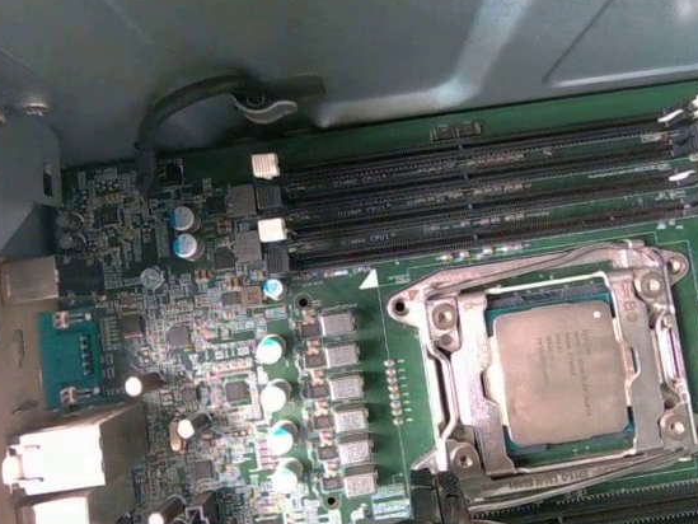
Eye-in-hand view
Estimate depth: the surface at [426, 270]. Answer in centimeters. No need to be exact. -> 17 cm.
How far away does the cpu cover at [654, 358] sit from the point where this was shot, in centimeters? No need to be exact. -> 16 cm.
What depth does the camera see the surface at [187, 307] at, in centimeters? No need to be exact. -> 17 cm.
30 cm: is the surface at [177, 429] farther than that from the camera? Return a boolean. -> False
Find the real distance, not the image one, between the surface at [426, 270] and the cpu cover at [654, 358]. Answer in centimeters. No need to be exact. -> 8 cm.
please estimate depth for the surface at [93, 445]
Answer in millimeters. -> 141 mm.
